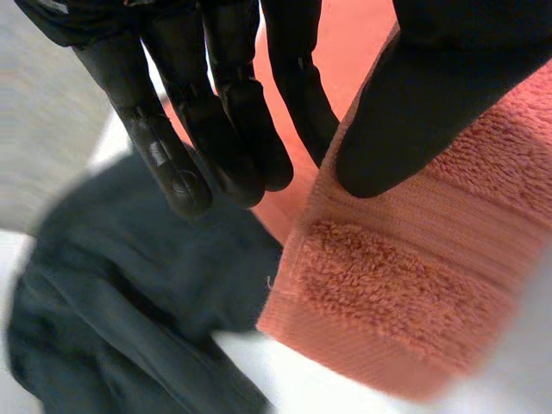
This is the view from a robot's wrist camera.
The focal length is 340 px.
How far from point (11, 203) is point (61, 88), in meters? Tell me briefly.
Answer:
Close to 0.233 metres.
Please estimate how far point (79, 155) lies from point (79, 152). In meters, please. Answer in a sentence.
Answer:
I get 0.011 metres.
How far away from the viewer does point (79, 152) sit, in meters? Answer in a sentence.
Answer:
Point (79, 152) sits about 0.634 metres away.
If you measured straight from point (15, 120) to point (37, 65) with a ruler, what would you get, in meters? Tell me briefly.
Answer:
Close to 0.103 metres.
